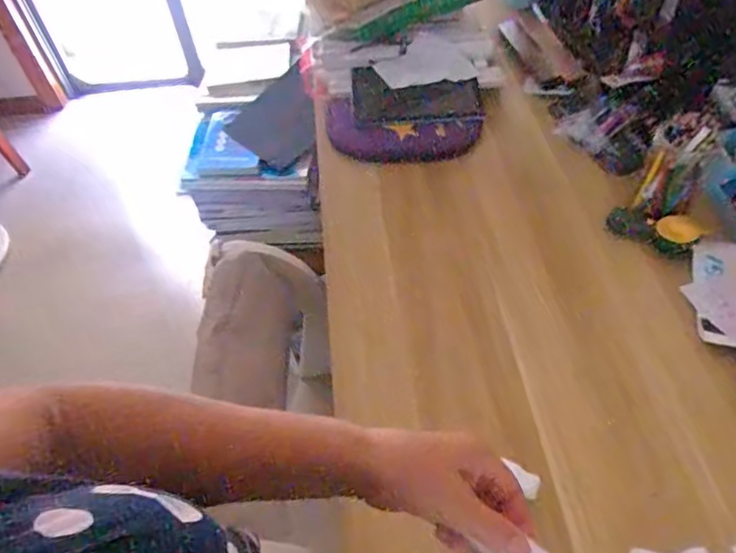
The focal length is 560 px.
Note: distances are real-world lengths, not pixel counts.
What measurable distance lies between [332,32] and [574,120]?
1.754 feet

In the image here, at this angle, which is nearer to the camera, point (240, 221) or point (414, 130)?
point (414, 130)

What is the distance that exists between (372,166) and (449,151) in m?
0.151

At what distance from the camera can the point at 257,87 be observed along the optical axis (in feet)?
4.818

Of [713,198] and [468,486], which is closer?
[468,486]

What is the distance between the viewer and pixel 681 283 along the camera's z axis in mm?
803

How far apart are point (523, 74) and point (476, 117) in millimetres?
203

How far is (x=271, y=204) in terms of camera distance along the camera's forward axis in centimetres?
135.1

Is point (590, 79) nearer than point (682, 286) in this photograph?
No

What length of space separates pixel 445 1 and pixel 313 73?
0.348 metres

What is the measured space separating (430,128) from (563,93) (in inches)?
11.49

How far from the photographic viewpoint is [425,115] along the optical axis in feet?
3.435

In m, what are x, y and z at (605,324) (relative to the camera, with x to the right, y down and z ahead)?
(0.351, 0.071, 0.825)

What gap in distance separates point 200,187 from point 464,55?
67.4 cm

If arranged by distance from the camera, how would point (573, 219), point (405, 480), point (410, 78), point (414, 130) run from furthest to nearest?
point (410, 78)
point (414, 130)
point (573, 219)
point (405, 480)

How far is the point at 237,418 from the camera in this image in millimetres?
378

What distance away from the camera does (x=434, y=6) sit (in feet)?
3.994

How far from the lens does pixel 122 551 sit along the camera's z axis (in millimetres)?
239

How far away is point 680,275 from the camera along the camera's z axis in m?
0.804

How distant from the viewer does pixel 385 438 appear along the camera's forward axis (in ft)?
1.265

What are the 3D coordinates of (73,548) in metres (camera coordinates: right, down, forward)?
(-0.122, 0.112, 0.232)

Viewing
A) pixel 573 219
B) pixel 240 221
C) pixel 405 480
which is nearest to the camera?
pixel 405 480

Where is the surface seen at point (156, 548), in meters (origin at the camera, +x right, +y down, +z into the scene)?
(-0.094, 0.120, 0.249)
